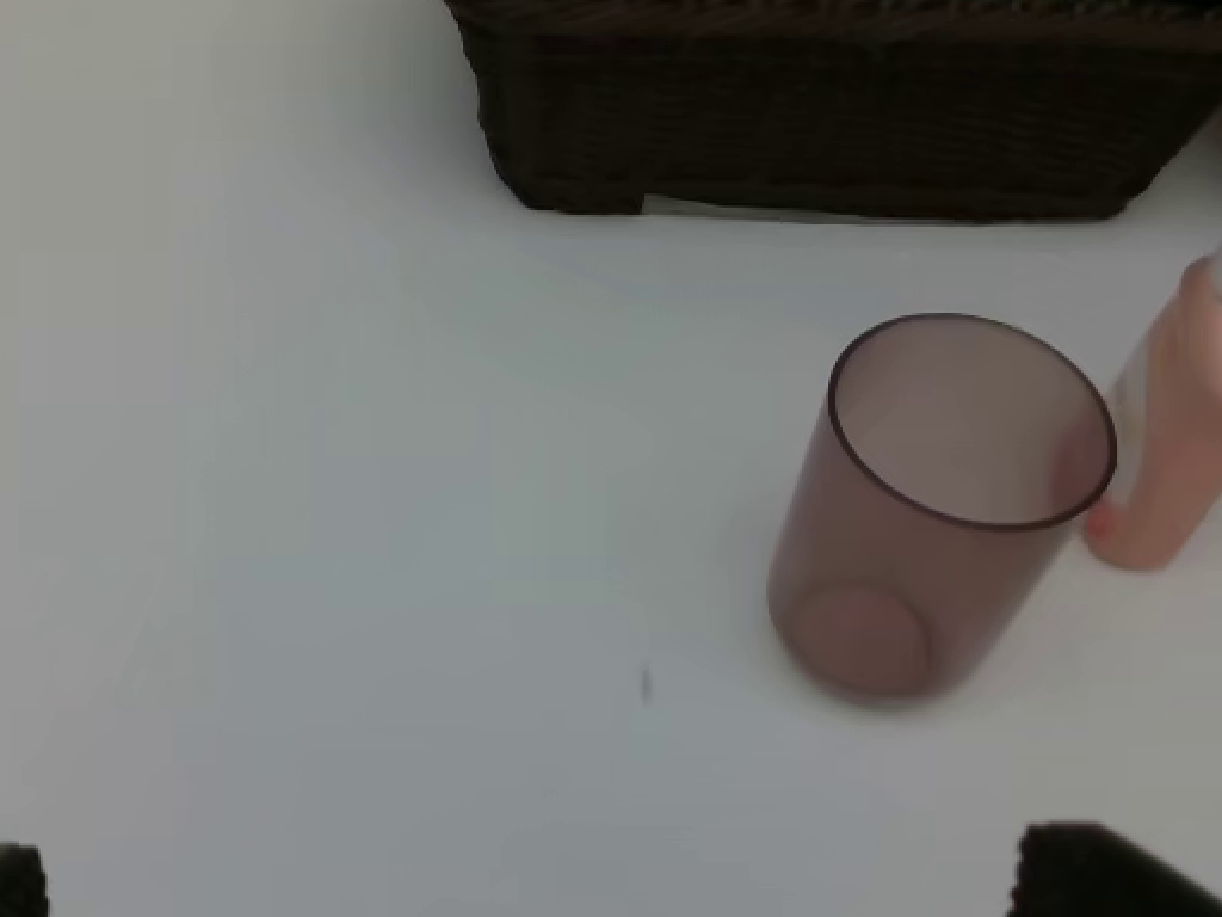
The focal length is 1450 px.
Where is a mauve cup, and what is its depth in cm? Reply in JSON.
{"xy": [963, 445], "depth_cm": 41.2}
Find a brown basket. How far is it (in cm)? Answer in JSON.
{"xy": [724, 75], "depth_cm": 48.8}
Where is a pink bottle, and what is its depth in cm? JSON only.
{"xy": [1175, 399], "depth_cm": 42.5}
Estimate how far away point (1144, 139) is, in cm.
51.7
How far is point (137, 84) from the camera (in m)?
0.60
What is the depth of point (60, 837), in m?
0.40
